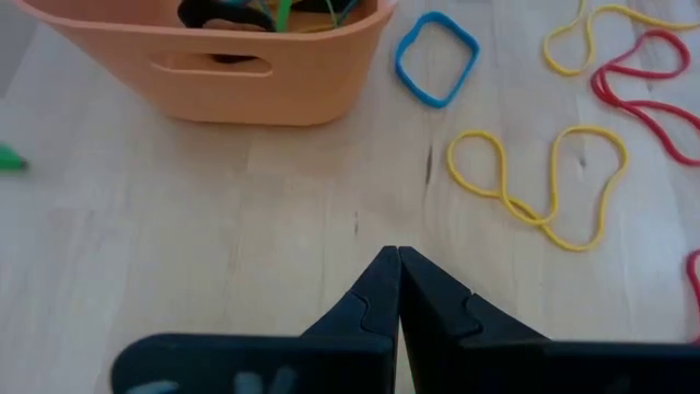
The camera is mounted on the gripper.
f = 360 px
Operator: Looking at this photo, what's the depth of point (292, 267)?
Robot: About 171 millimeters from the camera.
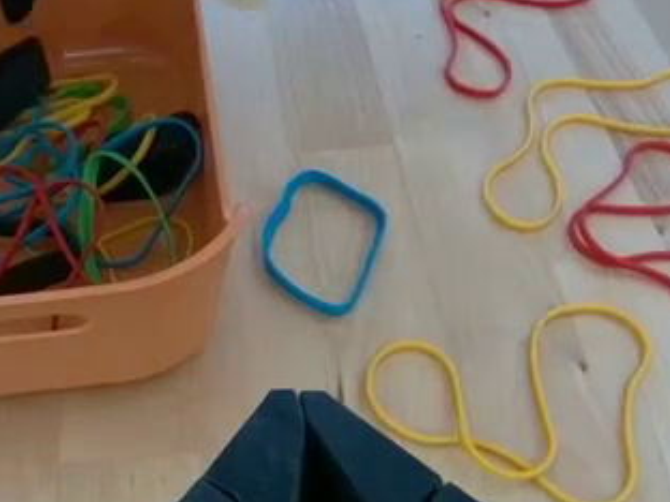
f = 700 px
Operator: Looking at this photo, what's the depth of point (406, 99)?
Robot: About 336 millimeters from the camera.
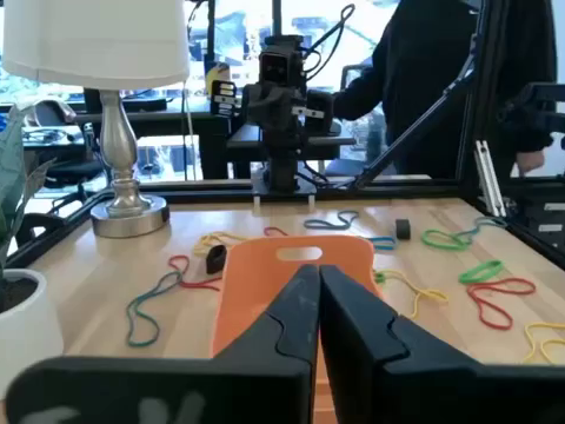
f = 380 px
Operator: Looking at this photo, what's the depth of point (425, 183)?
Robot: About 790 millimeters from the camera.
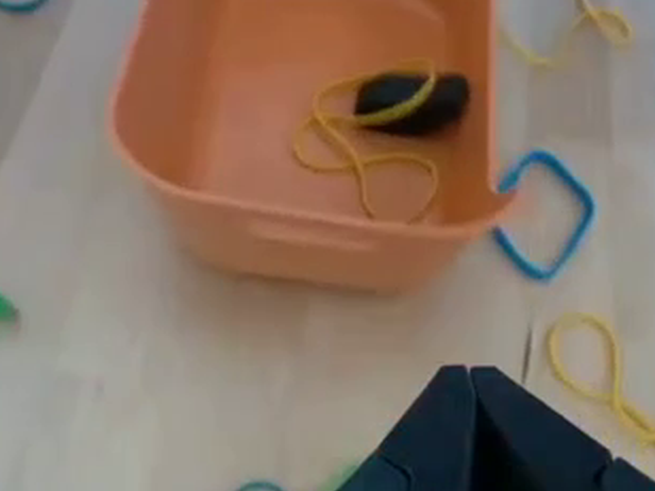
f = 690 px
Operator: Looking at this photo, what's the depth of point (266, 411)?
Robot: About 271 millimeters from the camera.
